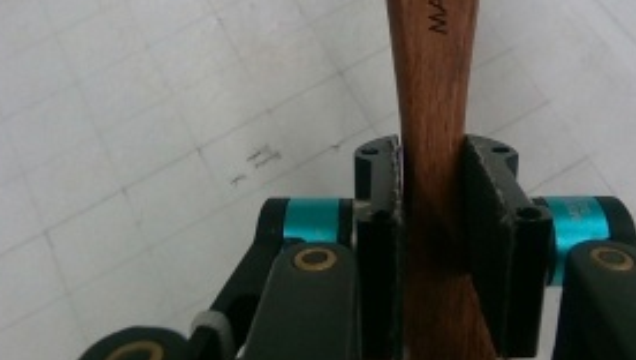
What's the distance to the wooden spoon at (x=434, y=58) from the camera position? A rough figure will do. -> Close to 0.08 m.
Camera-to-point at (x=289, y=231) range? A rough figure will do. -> Close to 0.08 m.
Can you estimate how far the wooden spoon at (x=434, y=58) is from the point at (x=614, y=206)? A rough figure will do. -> Straight line: 0.04 m.
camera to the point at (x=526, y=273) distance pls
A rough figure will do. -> Maybe 0.07 m.
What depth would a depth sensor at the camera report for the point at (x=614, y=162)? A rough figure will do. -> Maybe 0.13 m.
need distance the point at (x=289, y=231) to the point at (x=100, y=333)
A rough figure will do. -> My estimate is 0.08 m.
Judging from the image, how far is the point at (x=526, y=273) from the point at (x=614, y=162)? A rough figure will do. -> Around 0.08 m, point to point.
